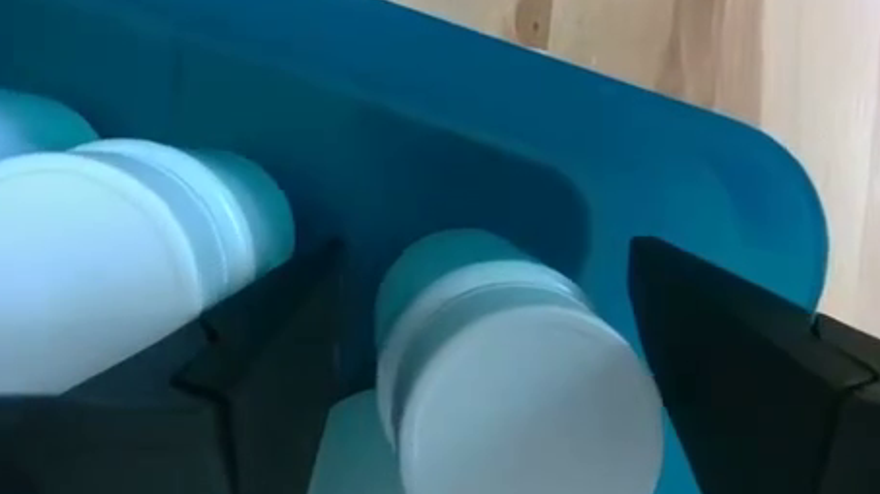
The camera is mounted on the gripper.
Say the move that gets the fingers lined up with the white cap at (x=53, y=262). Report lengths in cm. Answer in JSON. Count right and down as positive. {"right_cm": -5.7, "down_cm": -1.8}
